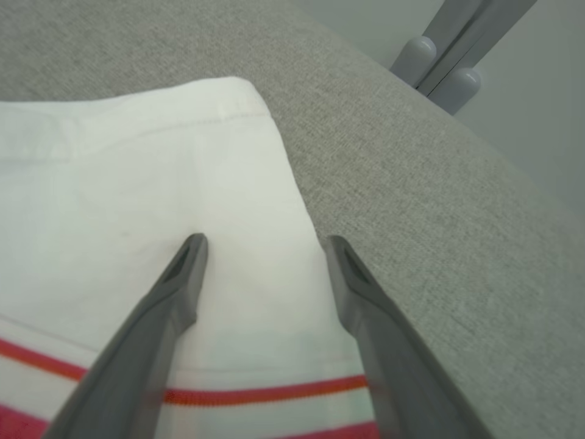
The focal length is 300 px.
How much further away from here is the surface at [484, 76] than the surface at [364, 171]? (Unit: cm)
20.9
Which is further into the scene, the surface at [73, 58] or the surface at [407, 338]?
surface at [73, 58]
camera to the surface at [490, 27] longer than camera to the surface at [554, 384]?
Yes.
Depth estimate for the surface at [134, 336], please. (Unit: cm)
6.6
